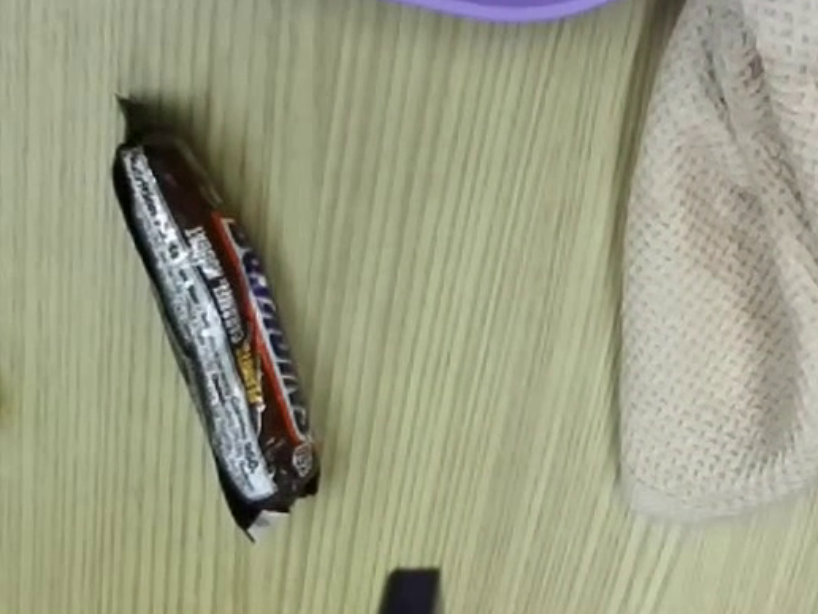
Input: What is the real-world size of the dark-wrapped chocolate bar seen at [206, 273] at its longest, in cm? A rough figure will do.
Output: Approximately 13 centimeters
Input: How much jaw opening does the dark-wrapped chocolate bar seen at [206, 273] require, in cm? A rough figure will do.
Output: Approximately 3 centimeters
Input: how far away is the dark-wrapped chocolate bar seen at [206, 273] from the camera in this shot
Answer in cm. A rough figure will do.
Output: Approximately 35 centimeters
